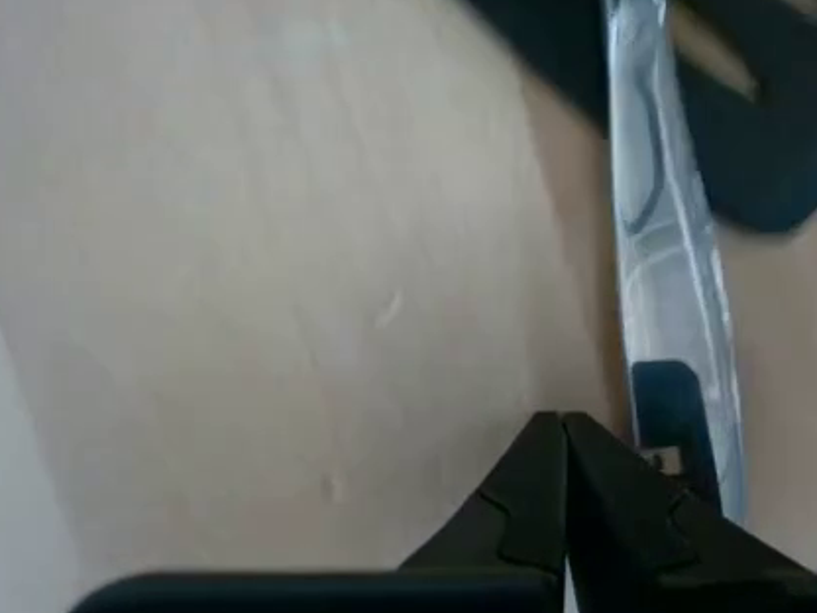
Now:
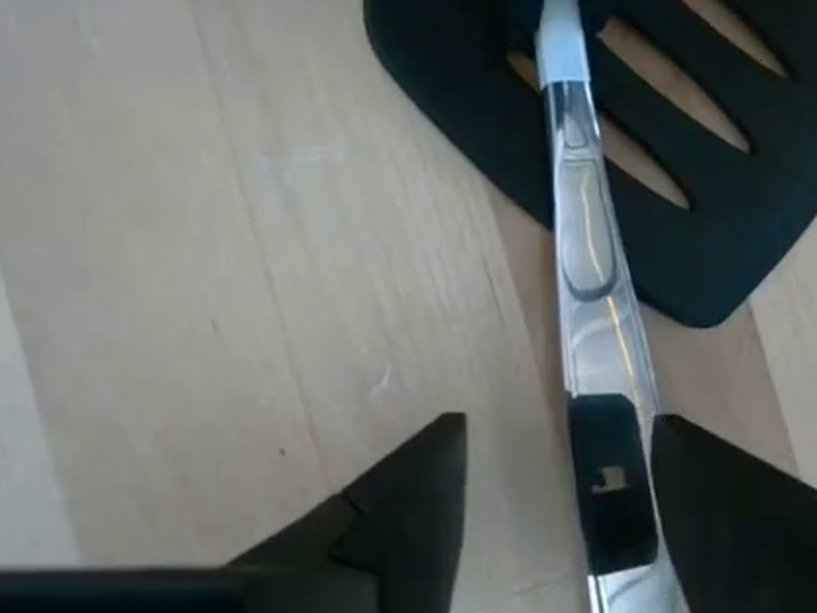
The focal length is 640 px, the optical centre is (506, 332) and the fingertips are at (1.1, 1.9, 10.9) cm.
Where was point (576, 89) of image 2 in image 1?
out of view
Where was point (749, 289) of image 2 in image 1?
out of view
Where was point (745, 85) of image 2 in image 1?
out of view
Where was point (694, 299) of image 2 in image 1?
[761, 201]
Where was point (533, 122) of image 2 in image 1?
out of view
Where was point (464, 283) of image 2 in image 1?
[488, 186]
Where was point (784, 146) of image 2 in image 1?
out of view
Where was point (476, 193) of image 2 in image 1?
[502, 74]
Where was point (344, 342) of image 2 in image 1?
[347, 259]
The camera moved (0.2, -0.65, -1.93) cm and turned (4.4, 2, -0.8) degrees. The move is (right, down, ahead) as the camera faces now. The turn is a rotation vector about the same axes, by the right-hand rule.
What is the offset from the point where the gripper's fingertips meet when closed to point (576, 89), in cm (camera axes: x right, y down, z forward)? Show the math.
Same point in image 1: out of view, so can't triangulate
Estimated depth ≈ 12.7 cm
Right of the camera = (x − centre x) × depth ÷ focal length = (576 − 506) × 12.7 ÷ 640 = 1.4 cm
Down from the camera = (y − centre y) × depth ÷ focal length = (89 − 332) × 12.7 ÷ 640 = -4.8 cm
From the fingertips = (right, down, depth) − fingertips = (1.4, -4.8, 12.7) − (1.1, 1.9, 10.9) = (0.3, -6.7, 1.8) cm
Would the fingertips close on that exact spot? no
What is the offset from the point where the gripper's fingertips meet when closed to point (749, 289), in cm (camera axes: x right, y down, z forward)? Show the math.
Same point in image 1: out of view, so can't triangulate
Estimated depth ≈ 13.6 cm
Right of the camera = (x − centre x) × depth ÷ focal length = (749 − 506) × 13.6 ÷ 640 = 5.2 cm
Down from the camera = (y − centre y) × depth ÷ focal length = (289 − 332) × 13.6 ÷ 640 = -0.9 cm
From the fingertips = (right, down, depth) − fingertips = (5.2, -0.9, 13.6) − (1.1, 1.9, 10.9) = (4.1, -2.8, 2.7) cm
Would the fingertips close on that exact spot? no
